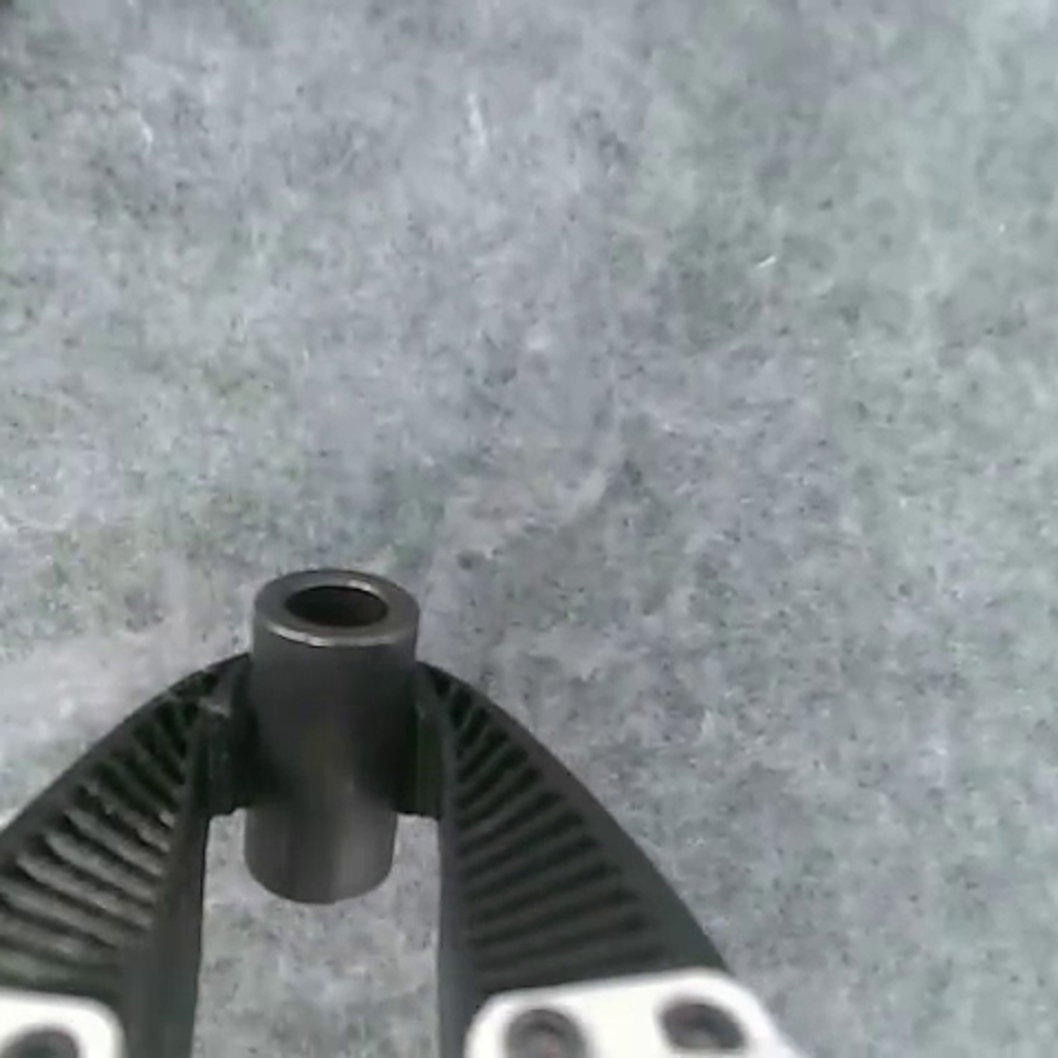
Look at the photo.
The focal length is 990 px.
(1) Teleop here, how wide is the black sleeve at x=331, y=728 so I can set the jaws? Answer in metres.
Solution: Roughly 0.019 meters.
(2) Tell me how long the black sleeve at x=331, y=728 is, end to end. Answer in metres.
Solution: Probably 0.040 meters.
